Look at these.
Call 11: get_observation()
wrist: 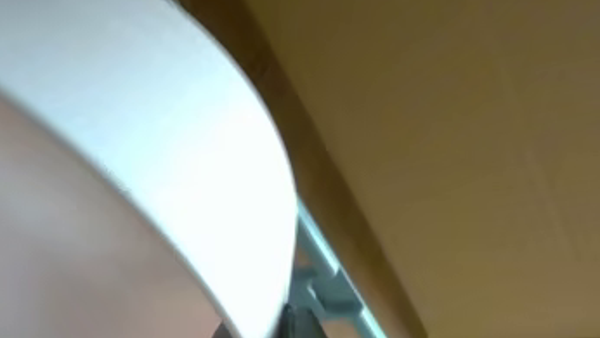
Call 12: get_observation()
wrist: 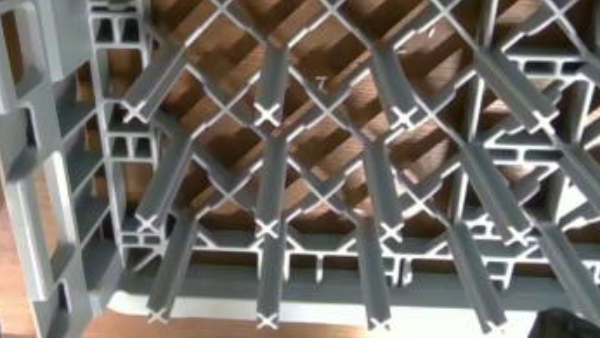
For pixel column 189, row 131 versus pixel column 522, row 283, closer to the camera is pixel column 189, row 131.
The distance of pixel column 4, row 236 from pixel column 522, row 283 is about 33.9 centimeters.
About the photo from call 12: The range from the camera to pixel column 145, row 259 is 34.9 centimeters.
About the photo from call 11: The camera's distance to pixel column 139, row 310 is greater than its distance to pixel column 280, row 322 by 5.4 centimeters.
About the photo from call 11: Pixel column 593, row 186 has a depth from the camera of 51.7 centimeters.
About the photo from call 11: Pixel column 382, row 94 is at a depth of 52.0 centimeters.
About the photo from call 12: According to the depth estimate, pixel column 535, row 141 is 31.1 centimeters from the camera.
